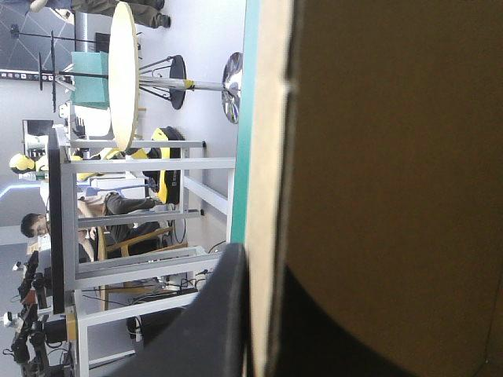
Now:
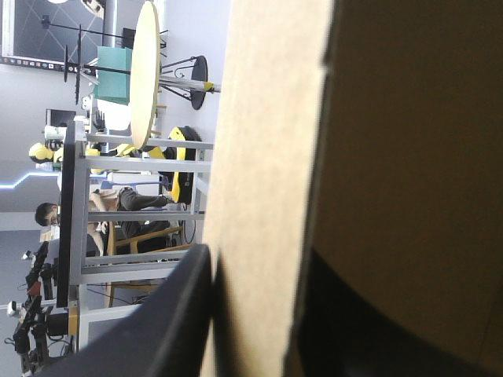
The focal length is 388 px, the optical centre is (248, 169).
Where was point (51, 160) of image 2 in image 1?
[33, 170]
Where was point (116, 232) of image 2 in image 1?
[106, 238]
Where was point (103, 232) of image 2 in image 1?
[92, 238]
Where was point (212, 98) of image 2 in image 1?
[193, 96]
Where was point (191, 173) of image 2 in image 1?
[178, 172]
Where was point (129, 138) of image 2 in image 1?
[112, 142]
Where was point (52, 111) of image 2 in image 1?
[28, 121]
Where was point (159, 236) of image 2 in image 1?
[149, 238]
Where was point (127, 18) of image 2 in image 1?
[98, 23]
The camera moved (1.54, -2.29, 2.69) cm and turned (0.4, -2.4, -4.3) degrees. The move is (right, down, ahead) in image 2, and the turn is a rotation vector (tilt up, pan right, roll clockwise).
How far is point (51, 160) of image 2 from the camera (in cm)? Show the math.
Match in image 1: (33, 170)
Lens distortion: small
With the camera's turn undone = (33, 170) rotated by (-0.4, 2.4, 4.3) degrees = (54, 157)
Disparity in x = 54 - 51 = 3 px, too small to triangulate
Depth ≈ 297.1 cm
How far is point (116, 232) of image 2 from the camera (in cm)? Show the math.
Match in image 1: (106, 238)
Lens distortion: small
With the camera's turn undone = (106, 238) rotated by (-0.4, 2.4, 4.3) degrees = (119, 230)
Disparity in x = 119 - 116 = 3 px, too small to triangulate
Depth ≈ 335.2 cm
